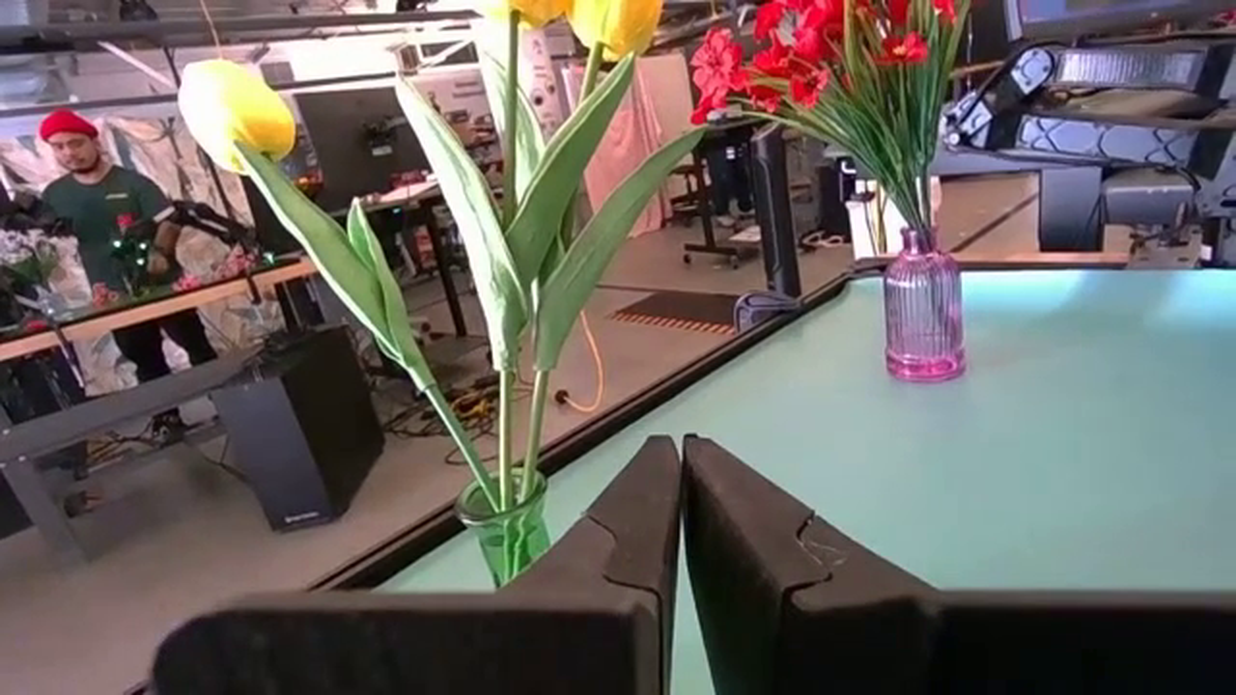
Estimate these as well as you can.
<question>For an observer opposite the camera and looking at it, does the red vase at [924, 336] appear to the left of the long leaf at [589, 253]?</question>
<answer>Yes.</answer>
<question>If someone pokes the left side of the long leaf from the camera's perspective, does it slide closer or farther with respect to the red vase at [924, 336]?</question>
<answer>Closer.</answer>
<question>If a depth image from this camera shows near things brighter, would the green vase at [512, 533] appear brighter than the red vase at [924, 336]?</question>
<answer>Yes.</answer>
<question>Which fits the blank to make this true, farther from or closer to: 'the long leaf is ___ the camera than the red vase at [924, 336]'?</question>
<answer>Closer to.</answer>
